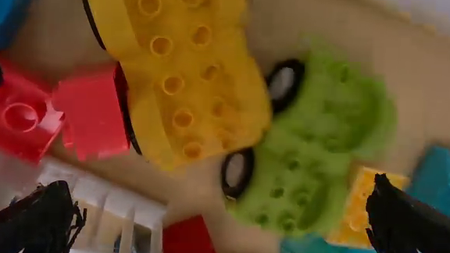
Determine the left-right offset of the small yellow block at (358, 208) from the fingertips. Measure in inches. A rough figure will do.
right 3 inches

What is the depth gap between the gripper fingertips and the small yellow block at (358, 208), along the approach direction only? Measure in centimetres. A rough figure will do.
6 centimetres

